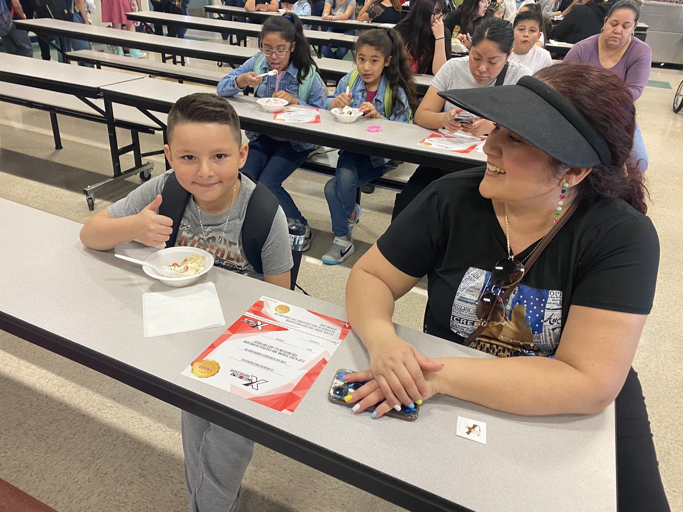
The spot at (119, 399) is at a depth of 1.74 metres.
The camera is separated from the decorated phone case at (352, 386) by 1.07 metres.
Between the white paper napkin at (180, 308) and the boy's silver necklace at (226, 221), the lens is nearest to the white paper napkin.
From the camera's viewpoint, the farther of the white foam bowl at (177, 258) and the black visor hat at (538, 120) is the white foam bowl.
